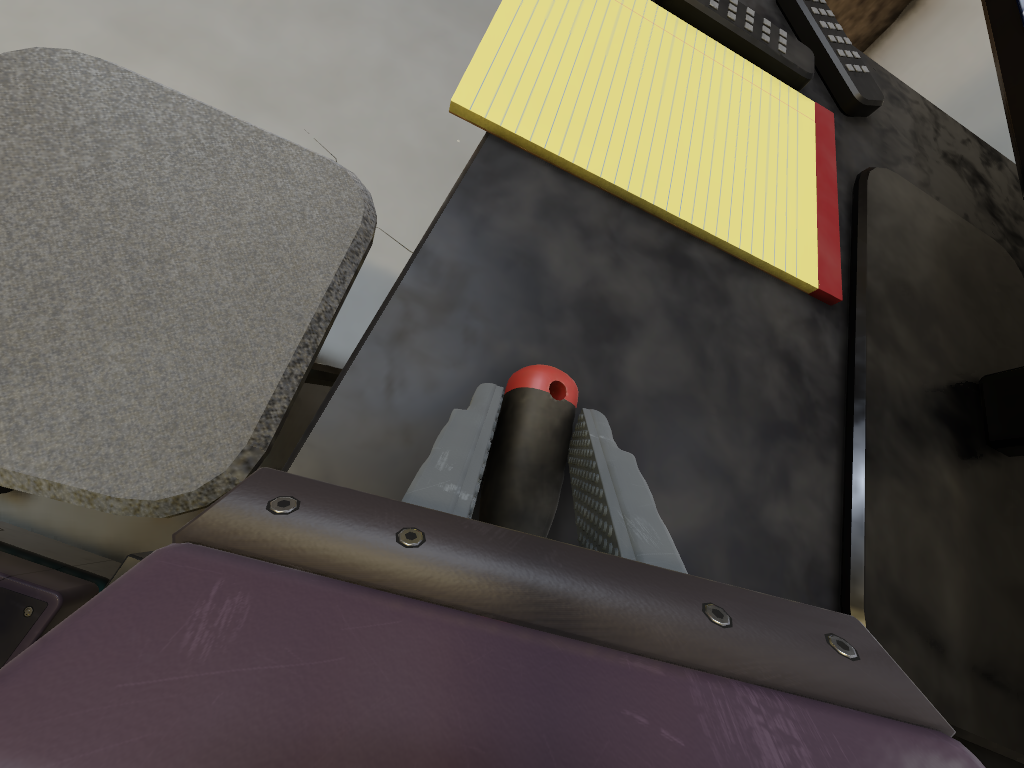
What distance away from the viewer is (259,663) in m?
0.042

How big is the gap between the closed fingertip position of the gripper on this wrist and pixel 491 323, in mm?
60

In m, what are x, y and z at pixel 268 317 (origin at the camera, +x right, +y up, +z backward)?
(-0.266, 0.073, -0.451)

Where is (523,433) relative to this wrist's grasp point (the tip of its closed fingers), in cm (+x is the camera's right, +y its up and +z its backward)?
(-0.6, -0.4, 1.6)

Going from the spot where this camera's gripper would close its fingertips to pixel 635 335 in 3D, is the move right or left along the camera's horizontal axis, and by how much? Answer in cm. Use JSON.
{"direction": "right", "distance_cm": 6.1}

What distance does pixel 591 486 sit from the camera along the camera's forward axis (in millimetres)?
129

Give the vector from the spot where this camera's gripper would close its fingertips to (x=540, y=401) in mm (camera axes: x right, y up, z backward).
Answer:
(1, 9, 10)

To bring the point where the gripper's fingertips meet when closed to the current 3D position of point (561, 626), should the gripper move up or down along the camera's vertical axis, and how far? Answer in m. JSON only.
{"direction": "down", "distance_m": 0.017}

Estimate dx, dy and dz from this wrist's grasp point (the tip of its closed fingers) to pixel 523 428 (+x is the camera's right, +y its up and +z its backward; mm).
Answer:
(-6, -2, 15)

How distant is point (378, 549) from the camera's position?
62mm

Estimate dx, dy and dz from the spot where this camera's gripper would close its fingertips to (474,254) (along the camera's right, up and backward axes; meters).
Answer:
(-0.031, 0.086, -0.038)

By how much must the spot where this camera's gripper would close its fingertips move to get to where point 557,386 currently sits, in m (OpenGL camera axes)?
(0.010, 0.016, -0.001)

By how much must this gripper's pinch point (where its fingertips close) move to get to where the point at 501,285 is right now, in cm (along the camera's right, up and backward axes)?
(-1.7, 7.0, -3.7)

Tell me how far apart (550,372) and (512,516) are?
0.063 meters

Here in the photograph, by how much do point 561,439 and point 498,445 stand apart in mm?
27

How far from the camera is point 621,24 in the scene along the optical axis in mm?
316

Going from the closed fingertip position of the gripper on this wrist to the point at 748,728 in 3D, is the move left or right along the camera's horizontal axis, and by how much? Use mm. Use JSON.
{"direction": "right", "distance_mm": 17}

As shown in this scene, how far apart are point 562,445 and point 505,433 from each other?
2.5 centimetres

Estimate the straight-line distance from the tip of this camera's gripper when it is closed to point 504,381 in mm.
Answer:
31

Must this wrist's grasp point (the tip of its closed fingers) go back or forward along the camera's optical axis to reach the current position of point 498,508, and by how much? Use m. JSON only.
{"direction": "back", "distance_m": 0.025}
